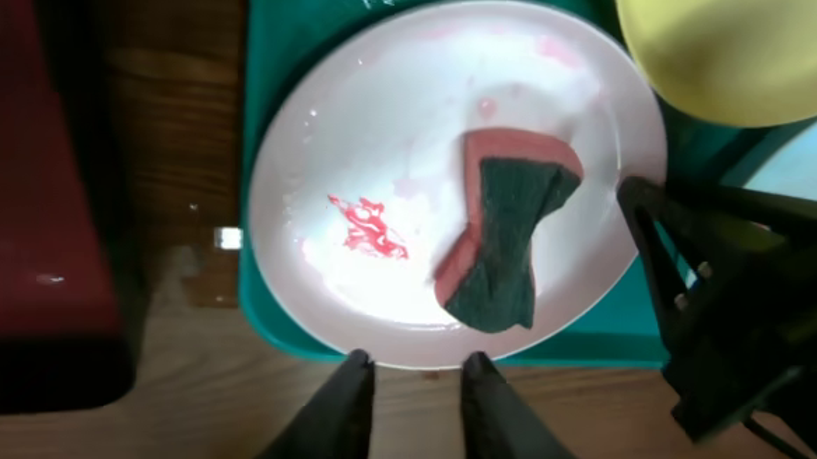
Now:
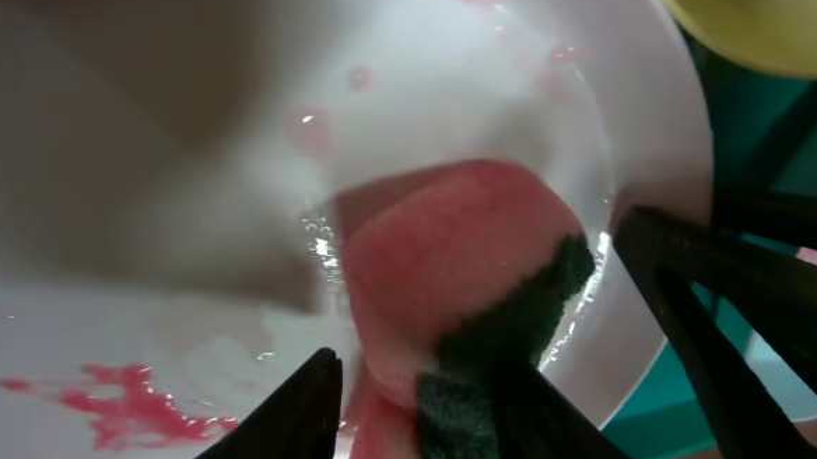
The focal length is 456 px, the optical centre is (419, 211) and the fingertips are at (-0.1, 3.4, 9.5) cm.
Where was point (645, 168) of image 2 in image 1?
[636, 157]
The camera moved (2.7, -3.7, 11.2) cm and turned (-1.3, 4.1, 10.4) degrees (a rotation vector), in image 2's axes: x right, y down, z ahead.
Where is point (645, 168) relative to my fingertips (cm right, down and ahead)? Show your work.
Match in image 1: (636, 157)
Lens distortion: small
With the camera's turn undone = (636, 157) rotated by (1.3, -4.1, -10.4) degrees = (584, 114)
Shift in x = 584 − 645 = -61 px
Pixels from centre = 584 − 419 = 165 px
Depth = (focal length × move right − pixels from centre × move ahead) ÷ shift = (456 × 2.7 − 165 × 11.2) ÷ (-61) = (1231.2 − 1848) ÷ (-61) = -616.8 ÷ (-61) = 10.1 cm
Right of the camera = (x − centre x) × depth ÷ focal length = (645 − 419) × 10.1 ÷ 456 = 5.0 cm
Down from the camera = (y − centre y) × depth ÷ focal length = (168 − 211) × 10.1 ÷ 456 = -1.0 cm
Offset = (right, down, depth) − fingertips = (5.0, -1.0, 10.1) − (-0.1, 3.4, 9.5) = (5.1, -4.4, 0.6) cm
Between the fingers? no
